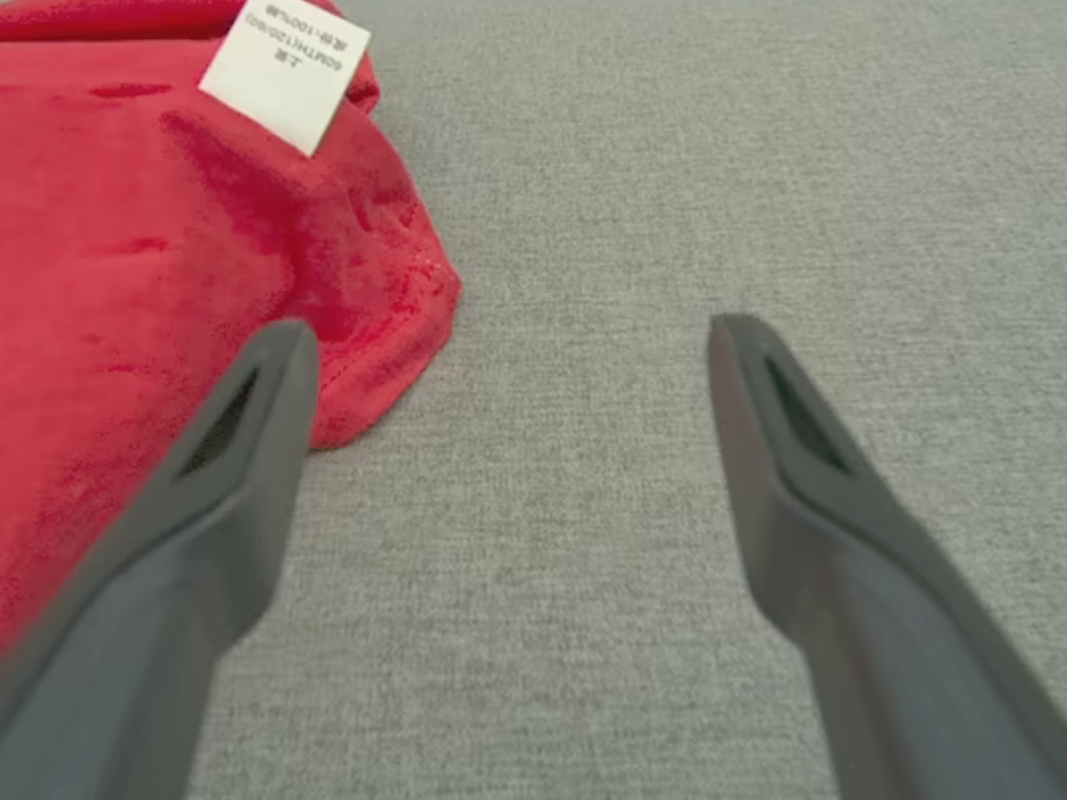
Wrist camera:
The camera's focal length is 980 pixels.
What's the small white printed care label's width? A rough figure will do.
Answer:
About 3 cm, judging by the image.
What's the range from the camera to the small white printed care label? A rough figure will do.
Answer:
Close to 20 cm.
